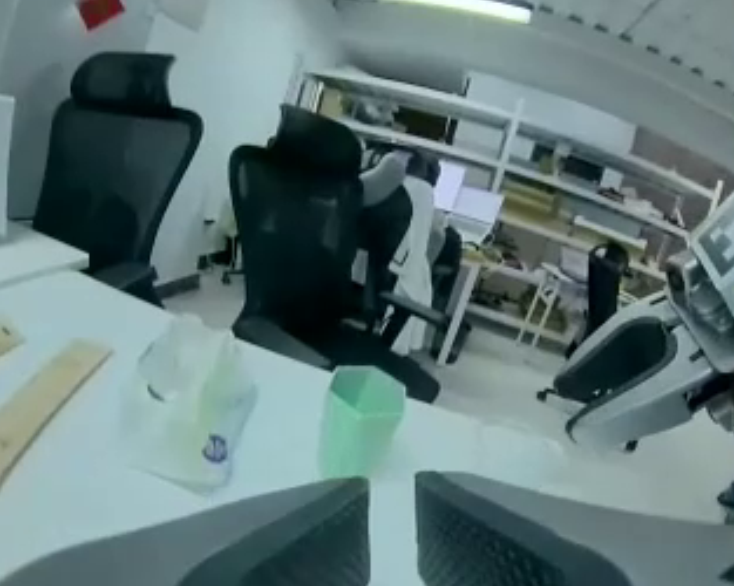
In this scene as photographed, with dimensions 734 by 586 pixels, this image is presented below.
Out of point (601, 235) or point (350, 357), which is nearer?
point (350, 357)

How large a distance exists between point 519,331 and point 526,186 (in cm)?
184.9

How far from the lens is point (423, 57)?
4.457 m

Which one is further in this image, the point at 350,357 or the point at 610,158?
the point at 610,158

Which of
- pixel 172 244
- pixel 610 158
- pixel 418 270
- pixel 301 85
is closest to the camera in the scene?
pixel 418 270

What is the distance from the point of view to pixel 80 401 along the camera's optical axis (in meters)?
0.300

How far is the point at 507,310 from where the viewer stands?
432.3cm

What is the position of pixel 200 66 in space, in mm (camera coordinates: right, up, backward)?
(-1298, 1730, -2329)

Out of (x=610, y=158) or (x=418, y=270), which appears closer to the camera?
(x=418, y=270)

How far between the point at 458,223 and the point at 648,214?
2.527 m

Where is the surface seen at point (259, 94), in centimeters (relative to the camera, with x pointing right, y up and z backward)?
(-116.0, 208.9, -339.7)

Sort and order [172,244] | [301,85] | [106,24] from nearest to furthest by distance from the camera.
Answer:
1. [106,24]
2. [172,244]
3. [301,85]

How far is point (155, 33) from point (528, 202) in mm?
3763

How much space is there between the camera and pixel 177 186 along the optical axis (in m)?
0.971

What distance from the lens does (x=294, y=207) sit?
1177 millimetres

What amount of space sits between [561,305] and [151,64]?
13.610ft

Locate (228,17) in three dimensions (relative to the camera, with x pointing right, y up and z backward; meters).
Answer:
(-1.163, 2.248, -2.382)

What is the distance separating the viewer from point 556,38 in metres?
3.423

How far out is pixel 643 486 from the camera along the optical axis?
6.094 feet

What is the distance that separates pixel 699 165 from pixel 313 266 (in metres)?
6.485

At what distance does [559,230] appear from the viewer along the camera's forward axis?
144.12 inches

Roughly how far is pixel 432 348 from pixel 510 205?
1914 millimetres

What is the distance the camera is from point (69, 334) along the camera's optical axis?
0.392 meters
